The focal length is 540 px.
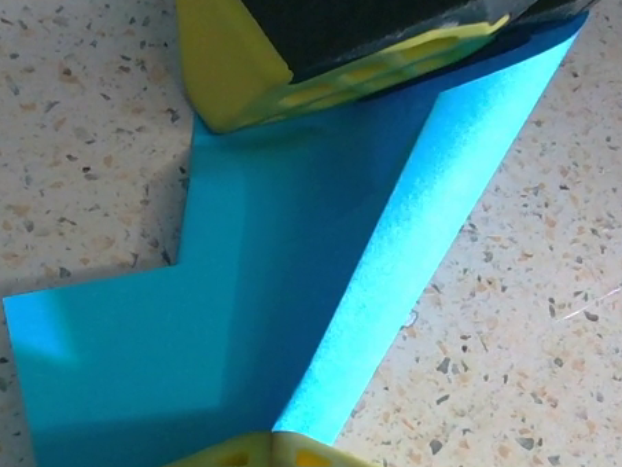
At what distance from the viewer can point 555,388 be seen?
0.13 m

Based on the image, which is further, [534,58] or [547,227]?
[547,227]

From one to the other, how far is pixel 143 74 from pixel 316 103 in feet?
0.15

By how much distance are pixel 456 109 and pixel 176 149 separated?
6.1 cm

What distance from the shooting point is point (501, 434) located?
0.12 m

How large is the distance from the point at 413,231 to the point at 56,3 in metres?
0.10

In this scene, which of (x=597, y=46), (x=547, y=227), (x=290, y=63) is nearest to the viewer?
(x=290, y=63)

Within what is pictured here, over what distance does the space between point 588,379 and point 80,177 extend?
0.13 meters

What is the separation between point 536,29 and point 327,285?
0.06 metres

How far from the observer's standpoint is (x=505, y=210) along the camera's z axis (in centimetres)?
14.5

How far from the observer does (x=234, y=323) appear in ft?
0.33

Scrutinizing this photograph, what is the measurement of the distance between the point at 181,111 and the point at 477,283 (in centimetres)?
8.2

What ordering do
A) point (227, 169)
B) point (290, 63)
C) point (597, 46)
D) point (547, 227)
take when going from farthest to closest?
point (597, 46) > point (547, 227) > point (227, 169) > point (290, 63)

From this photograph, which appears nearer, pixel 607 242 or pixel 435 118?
pixel 435 118

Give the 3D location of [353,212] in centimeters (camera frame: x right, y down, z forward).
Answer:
(0.8, -0.4, 10.3)

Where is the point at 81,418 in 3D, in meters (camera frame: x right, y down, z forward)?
(-0.040, 0.032, 0.088)

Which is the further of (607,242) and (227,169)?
(607,242)

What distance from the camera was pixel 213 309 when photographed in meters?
0.10

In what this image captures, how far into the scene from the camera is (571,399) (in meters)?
0.13

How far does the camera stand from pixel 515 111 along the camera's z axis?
104 mm

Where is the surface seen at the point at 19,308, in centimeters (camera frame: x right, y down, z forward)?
(-5.4, 1.4, 9.5)

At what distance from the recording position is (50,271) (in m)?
0.10

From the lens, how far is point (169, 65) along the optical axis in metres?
0.13
